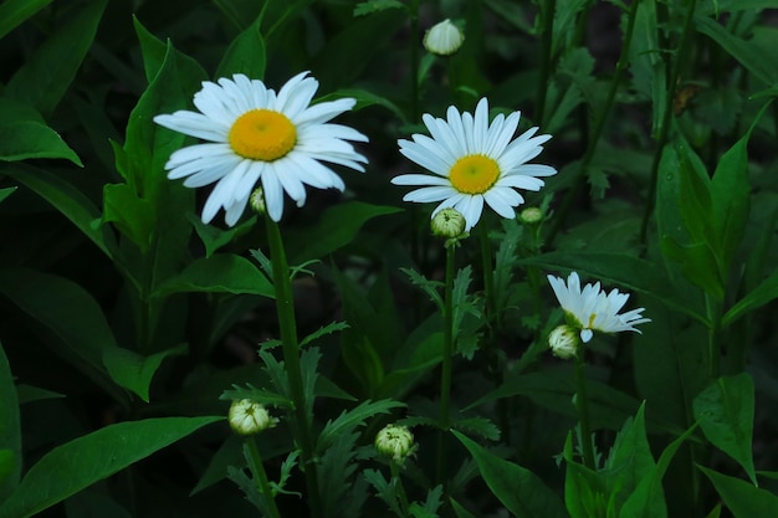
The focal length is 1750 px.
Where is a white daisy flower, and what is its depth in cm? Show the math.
Pixel: (261, 144)
Edge pixels: (172, 154), (366, 137)
Size in pixels = √((366 - 172)² + (154 - 137)²) = 195 px
True size ≈ 4.9 cm
Distance = focal length · true size / size in pixels = 1750 · 4.9 / 195 = 44.0 cm
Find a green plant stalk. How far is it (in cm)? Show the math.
Pixel: (446, 360)
Edge pixels: (441, 482), (451, 241)
Size in pixels = √((451 - 441)² + (482 - 241)²) = 241 px
True size ≈ 6.7 cm
Distance = focal length · true size / size in pixels = 1750 · 6.7 / 241 = 48.7 cm
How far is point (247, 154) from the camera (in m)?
0.433
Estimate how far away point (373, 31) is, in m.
0.652
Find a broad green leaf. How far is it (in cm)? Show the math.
Pixel: (620, 275)
Edge pixels: (521, 260), (700, 302)
Size in pixels = √((700 - 521)² + (302 - 260)²) = 184 px
True size ≈ 5.4 cm
Distance = focal length · true size / size in pixels = 1750 · 5.4 / 184 = 51.4 cm
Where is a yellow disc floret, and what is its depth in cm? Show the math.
Pixel: (262, 136)
Edge pixels: (229, 136), (296, 134)
Size in pixels = √((296 - 229)² + (136 - 134)²) = 67 px
True size ≈ 1.7 cm
Distance = focal length · true size / size in pixels = 1750 · 1.7 / 67 = 44.4 cm
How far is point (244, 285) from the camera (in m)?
0.506
